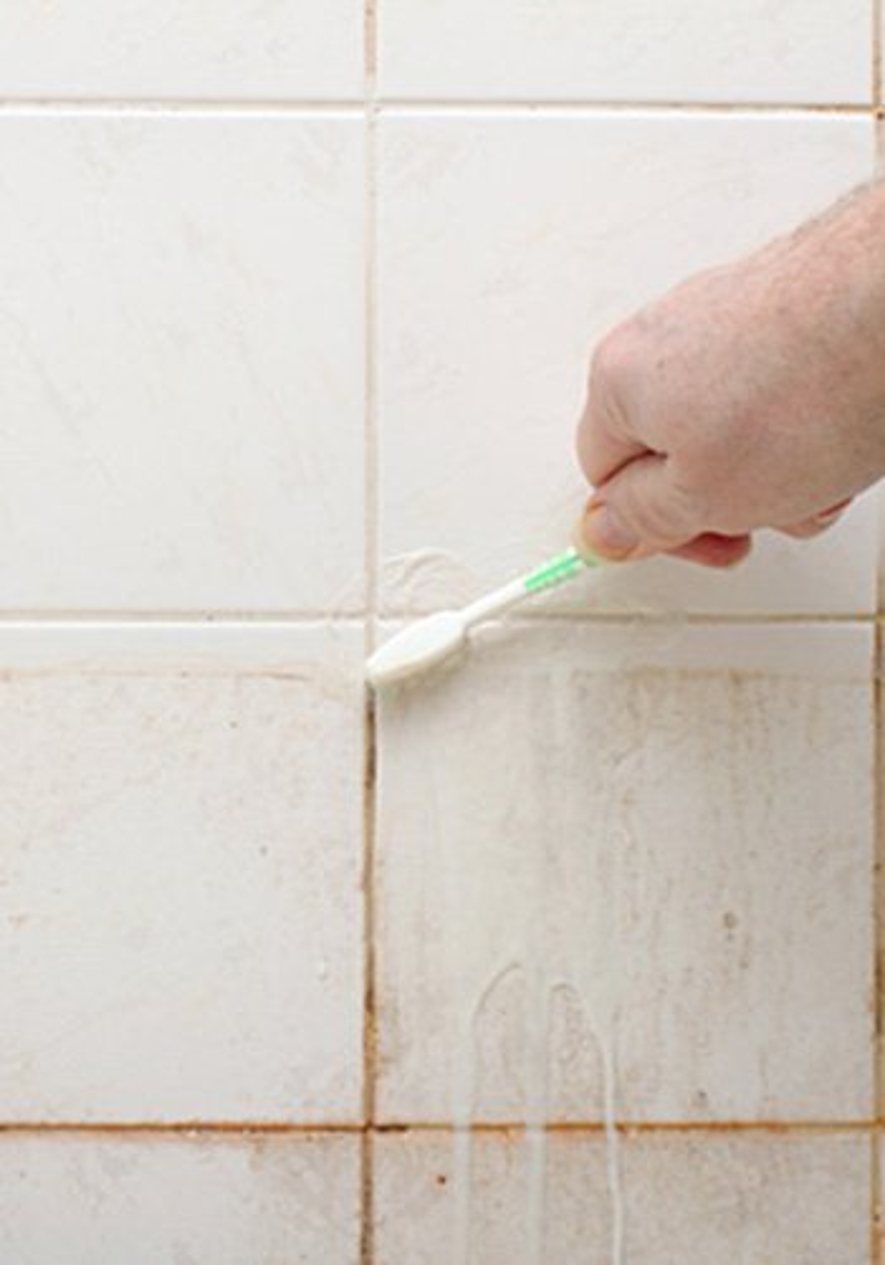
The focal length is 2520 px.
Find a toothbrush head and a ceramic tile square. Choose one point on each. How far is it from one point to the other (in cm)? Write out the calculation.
Toothbrush head: pixel (418, 648), depth: about 73.6 cm
Ceramic tile square: pixel (630, 879), depth: about 74.6 cm
Offset in the image plane: about 9.3 cm
Depth offset = 74.6 - 73.6 = 1.0 cm
Distance = sqrt(offset in the image plane^2 + depth offset^2) = sqrt(9.3^2 + 1.0^2) = 9.4 cm
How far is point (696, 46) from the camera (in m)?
0.741
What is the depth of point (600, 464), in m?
0.704
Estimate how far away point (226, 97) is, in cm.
73.7
